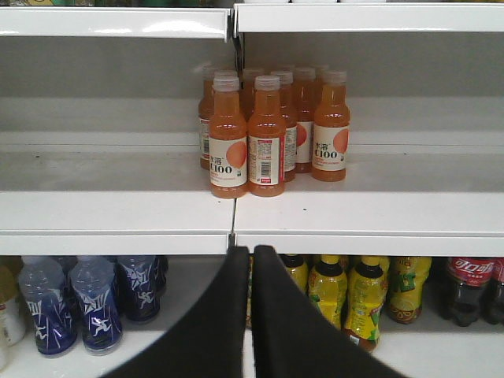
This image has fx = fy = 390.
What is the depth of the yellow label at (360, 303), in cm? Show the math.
Real span ≈ 5.2 cm
Edge pixels: (349, 302), (380, 307)
Span in pixels = √((380 - 349)² + (307 - 302)²) = 31 px
Distance from the camera = focal length · real span / span in pixels = 390 · 5.2 / 31 = 65.4 cm
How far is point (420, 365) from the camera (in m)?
0.70
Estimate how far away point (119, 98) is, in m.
0.83
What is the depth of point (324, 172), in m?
0.72
